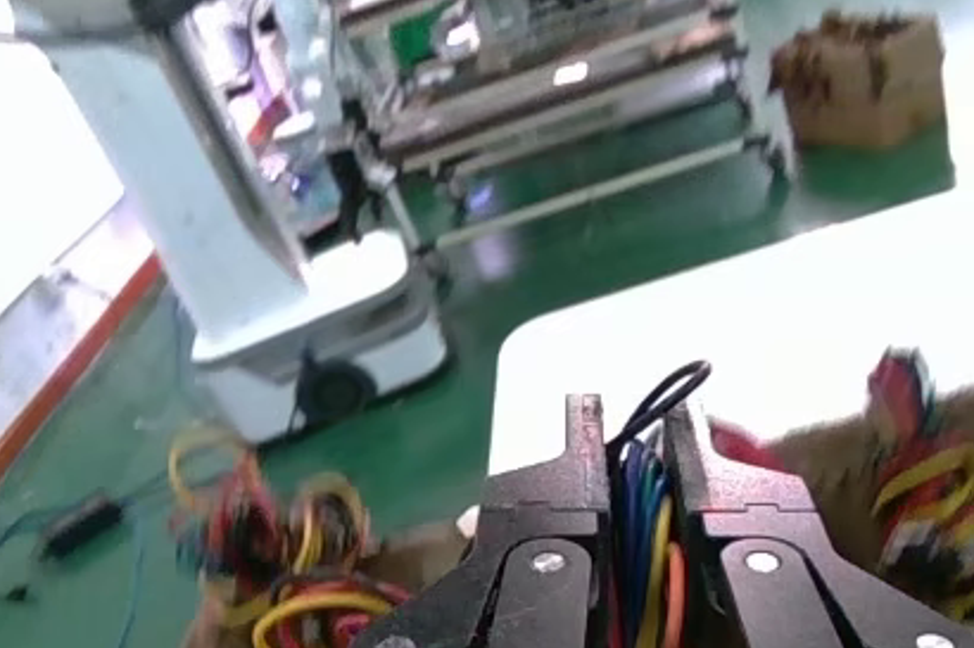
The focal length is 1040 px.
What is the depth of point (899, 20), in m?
3.026
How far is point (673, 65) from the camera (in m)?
2.971
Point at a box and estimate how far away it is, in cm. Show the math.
Location: (861, 65)
Endpoints: (770, 80), (939, 80)
Span in the image = 939 - 770 = 169 px
Actual span ≈ 50.2 cm
Distance from the camera = focal length × actual span / span in the image = 1040 × 50.2 / 169 = 308.9 cm
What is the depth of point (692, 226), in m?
3.030
